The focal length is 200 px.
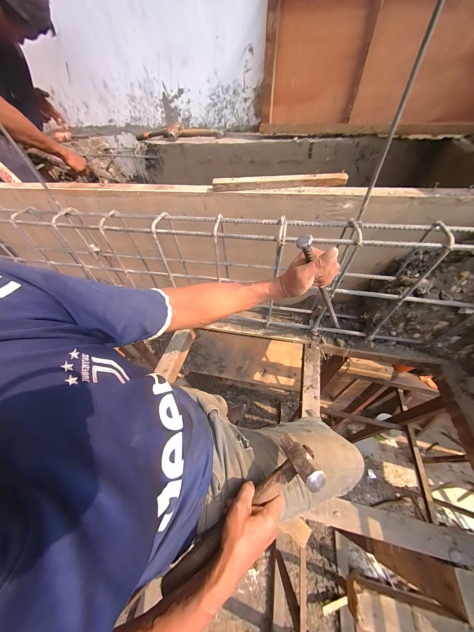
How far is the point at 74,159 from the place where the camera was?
3.152 ft

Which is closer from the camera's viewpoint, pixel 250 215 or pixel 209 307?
pixel 209 307

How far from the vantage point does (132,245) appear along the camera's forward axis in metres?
0.71

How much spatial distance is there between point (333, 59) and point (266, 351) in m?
1.67

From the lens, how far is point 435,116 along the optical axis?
0.74 m

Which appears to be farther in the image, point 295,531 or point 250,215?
point 295,531

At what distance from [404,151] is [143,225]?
1.04m

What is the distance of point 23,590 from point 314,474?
0.34 metres

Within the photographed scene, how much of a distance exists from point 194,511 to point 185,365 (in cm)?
160.0

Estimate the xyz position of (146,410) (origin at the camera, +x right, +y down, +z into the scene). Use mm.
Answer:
(-121, 126, 269)

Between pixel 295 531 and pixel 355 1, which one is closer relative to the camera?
pixel 355 1

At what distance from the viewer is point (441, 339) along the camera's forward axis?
56.8 cm

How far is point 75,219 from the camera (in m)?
0.64

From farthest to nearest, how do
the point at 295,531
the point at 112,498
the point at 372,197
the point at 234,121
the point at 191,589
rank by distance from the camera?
the point at 295,531
the point at 234,121
the point at 372,197
the point at 191,589
the point at 112,498

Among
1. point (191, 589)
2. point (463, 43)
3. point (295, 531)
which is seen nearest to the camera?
point (191, 589)

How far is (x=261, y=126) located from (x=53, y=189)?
2.847 feet

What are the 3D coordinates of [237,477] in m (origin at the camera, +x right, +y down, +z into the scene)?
(0.001, 0.318, 0.400)

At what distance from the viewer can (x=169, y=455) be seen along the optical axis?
0.28m

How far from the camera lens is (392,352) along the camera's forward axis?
65.4 cm

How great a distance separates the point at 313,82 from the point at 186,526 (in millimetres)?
1358

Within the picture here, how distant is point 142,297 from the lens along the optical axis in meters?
0.31

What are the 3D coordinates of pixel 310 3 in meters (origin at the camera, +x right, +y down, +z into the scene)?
(0.232, -0.980, 0.637)

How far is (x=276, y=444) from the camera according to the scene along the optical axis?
0.46 meters
